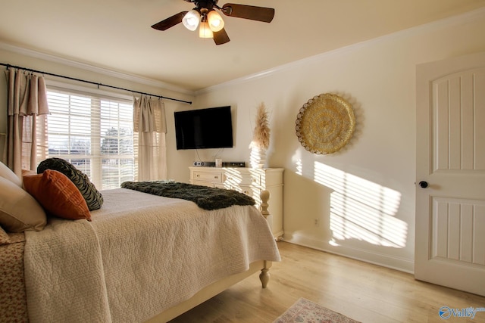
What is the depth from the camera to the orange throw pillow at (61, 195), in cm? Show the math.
Edges: (42, 172), (89, 221)
True size parallel to the image plane: about 34.7 cm
Apparent size = sqrt((89 - 42)^2 + (221 - 172)^2) = 68 px
Focal length: about 250 px
Distance from the camera = focal length * true size / apparent size = 250 * 34.7 / 68 = 127.6 cm
